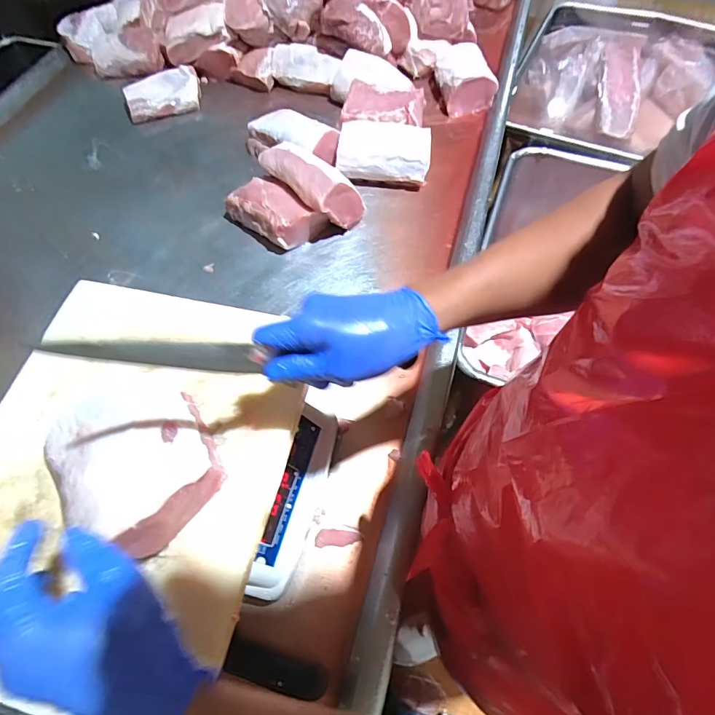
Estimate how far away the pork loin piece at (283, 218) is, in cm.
76.4
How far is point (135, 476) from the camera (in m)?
0.344
